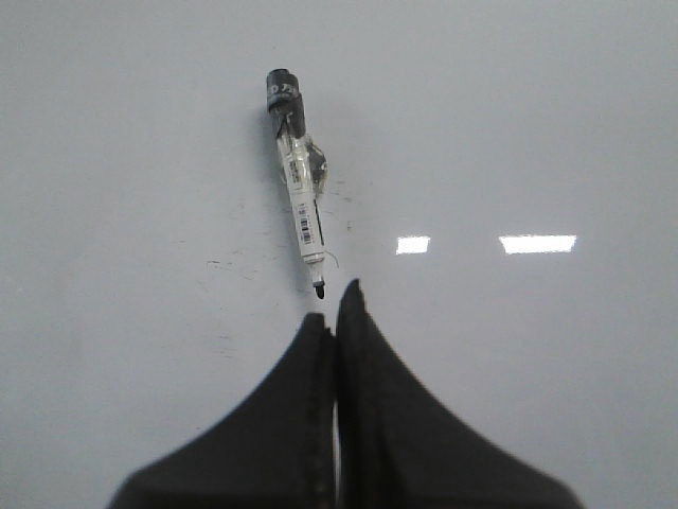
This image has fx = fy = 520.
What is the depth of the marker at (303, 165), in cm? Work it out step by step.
Actual span ≈ 11.3 cm
Edges: (282, 69), (324, 255)
Span in the image = √((324 − 282)² + (255 − 69)²) = 191 px
Depth = focal length × actual span / span in the image = 520 × 11.3 / 191 = 30.8 cm
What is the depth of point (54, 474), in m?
0.315
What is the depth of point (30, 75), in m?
0.344
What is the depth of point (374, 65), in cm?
33.7
